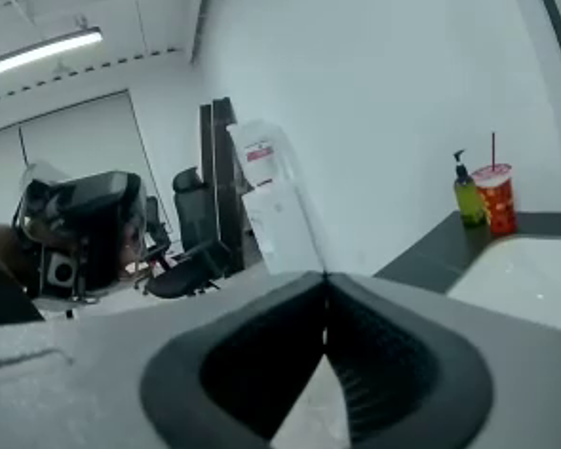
Q1. Could you check which is nearer to the camera, the spot at (227, 96) or the spot at (212, 246)? Reply in plain English.
A1. The spot at (212, 246).

Q2. How far does the spot at (141, 10) lie from the point of view of this shot? No need to be exact. Reply in plain English.
A2. It's about 237 cm away.

Q3. Quick one: the spot at (135, 96) nearer the lens than the spot at (548, 273)?
A3. No.

Q4. Estimate how far from the lens the spot at (347, 58) is. No need to be exact. Reply in plain English.
A4. It's about 94 cm away.

Q5. what depth is the spot at (242, 58) at
No need to be exact. Reply in plain English.
A5. I'd estimate 199 cm.

